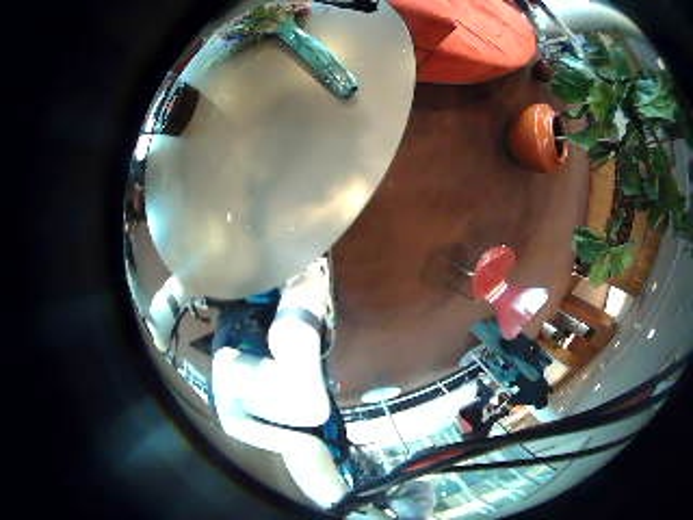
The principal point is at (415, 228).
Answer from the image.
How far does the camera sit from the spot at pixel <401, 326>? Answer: about 1425 mm
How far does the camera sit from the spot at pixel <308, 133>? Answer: about 224 mm
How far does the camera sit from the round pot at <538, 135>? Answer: about 934 mm
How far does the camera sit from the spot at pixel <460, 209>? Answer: about 1299 mm
